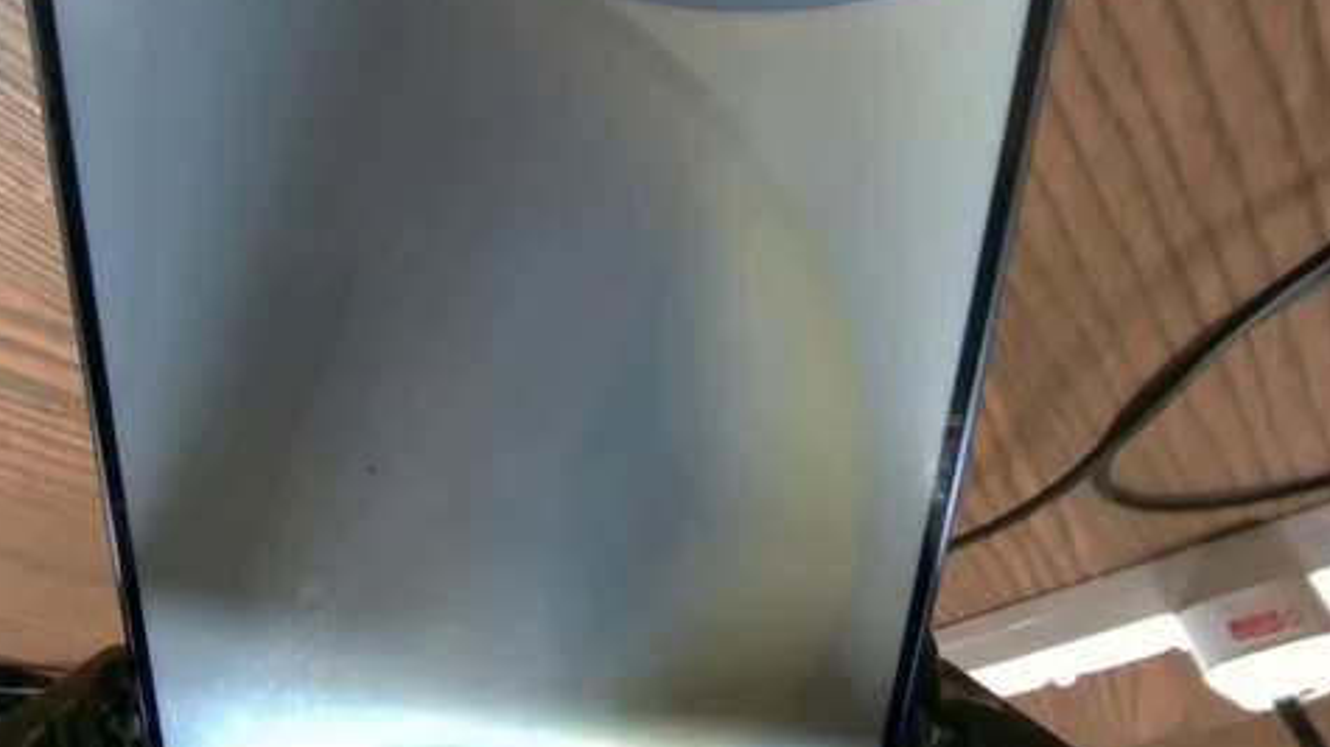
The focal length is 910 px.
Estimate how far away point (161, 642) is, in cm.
8.5
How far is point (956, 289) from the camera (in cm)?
7.1
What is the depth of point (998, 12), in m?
0.064
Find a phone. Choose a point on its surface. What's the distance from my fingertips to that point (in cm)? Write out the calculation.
Where the fingertips would meet: at (531, 698), depth ≈ 9.5 cm
Phone: at (541, 146), depth ≈ 6.9 cm
Ahead = object depth - fingertip depth = 6.9 - 9.5 = -2.6 cm
Right of the fingertips ≈ 0.1 cm
Down from the fingertips ≈ -5.1 cm
Total distance = sqrt(ahead^2 + right^2 + down^2) = sqrt((-2.6)^2 + 0.1^2 + (-5.1)^2) = 5.7 cm
